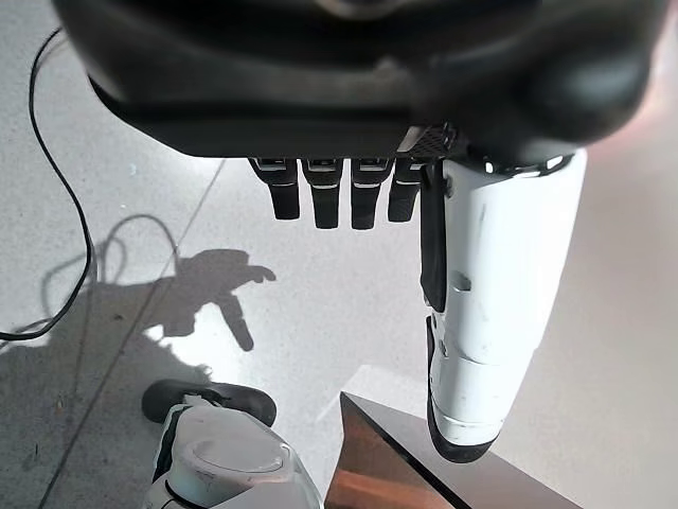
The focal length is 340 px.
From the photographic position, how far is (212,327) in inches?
20.76

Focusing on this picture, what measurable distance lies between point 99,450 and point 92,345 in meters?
0.134

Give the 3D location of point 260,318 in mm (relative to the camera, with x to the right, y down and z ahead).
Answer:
(-148, 110, 561)

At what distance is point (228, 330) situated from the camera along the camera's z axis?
1.759 ft

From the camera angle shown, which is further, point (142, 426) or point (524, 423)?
point (524, 423)

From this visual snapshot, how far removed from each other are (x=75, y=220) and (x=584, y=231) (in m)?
1.182

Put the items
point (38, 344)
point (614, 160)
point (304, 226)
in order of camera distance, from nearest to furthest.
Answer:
point (38, 344) → point (304, 226) → point (614, 160)

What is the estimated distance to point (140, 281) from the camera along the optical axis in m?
0.501

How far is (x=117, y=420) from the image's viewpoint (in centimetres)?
45.7

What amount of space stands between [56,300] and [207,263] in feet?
0.634

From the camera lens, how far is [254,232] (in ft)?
1.942

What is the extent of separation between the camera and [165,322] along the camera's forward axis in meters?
0.503

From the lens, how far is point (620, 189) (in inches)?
44.59

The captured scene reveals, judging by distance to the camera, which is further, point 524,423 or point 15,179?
point 524,423

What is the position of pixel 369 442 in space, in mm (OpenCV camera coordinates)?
(30, 317, 572)

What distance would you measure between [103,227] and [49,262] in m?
0.078

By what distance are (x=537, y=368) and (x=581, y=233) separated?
43.7 centimetres

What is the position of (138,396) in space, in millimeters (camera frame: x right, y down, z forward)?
(-291, 198, 471)

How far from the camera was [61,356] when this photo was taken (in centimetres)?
44.9

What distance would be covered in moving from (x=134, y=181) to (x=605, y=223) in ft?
4.028

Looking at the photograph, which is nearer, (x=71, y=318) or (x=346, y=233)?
(x=71, y=318)

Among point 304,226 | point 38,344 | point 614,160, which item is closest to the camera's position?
point 38,344

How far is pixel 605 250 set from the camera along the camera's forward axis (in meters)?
1.019
